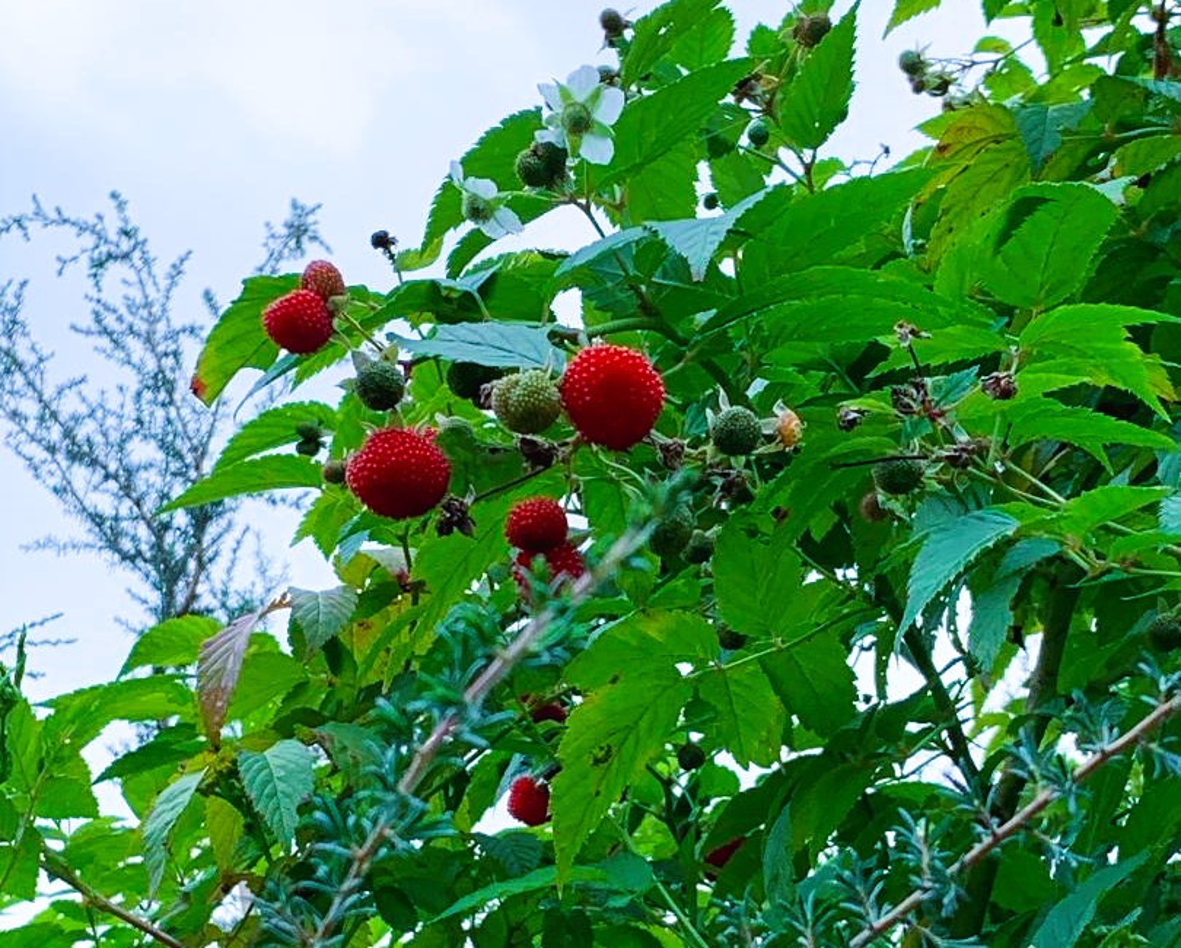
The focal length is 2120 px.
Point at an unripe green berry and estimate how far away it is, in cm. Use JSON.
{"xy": [527, 401], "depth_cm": 44.2}
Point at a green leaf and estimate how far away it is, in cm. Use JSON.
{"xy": [489, 344], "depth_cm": 45.3}
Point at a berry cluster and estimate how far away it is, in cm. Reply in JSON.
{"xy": [305, 311], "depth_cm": 51.0}
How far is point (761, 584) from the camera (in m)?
0.530
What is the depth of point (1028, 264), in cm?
51.3
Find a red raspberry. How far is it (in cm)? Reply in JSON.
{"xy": [611, 395], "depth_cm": 44.0}
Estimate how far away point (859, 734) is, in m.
0.557
